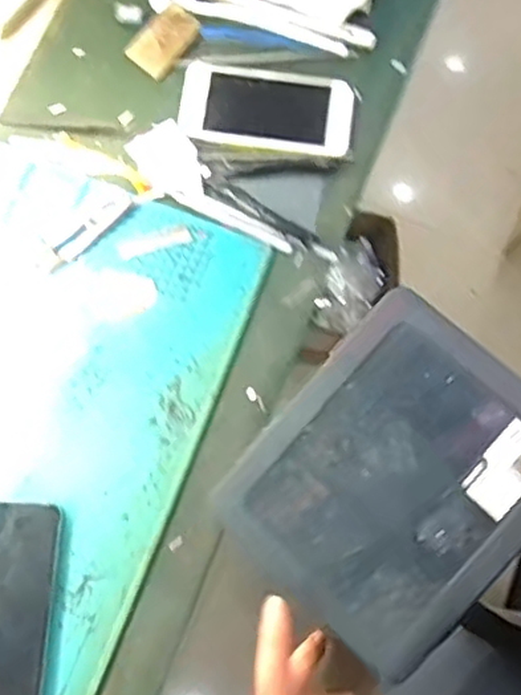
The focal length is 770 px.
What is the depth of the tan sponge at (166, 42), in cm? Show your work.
Edge pixels: (189, 13), (141, 70)
Real size across the line of sight ≈ 6.3 cm
Apparent size = sqrt((189 - 141)^2 + (70 - 13)^2) = 75 px
Depth = focal length * real size / apparent size = 770 * 6.3 / 75 = 64.7 cm
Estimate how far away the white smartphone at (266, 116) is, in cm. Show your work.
Edge pixels: (179, 101), (353, 123)
Real size across the line of sight ≈ 14.5 cm
Apparent size = sqrt((353 - 179)^2 + (123 - 101)^2) = 175 px
Depth = focal length * real size / apparent size = 770 * 14.5 / 175 = 63.8 cm
